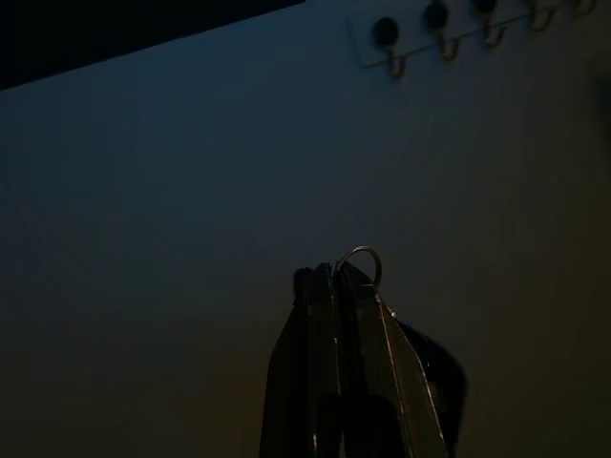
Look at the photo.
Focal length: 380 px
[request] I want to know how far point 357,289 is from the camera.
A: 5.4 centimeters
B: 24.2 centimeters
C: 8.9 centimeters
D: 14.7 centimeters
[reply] C: 8.9 centimeters
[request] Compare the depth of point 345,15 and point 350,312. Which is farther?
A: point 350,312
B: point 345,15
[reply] B: point 345,15
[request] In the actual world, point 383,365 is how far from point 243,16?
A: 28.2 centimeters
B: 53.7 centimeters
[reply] A: 28.2 centimeters
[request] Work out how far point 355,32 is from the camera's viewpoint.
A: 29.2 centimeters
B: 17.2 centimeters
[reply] A: 29.2 centimeters
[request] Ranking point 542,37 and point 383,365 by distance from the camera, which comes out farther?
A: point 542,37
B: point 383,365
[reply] A: point 542,37
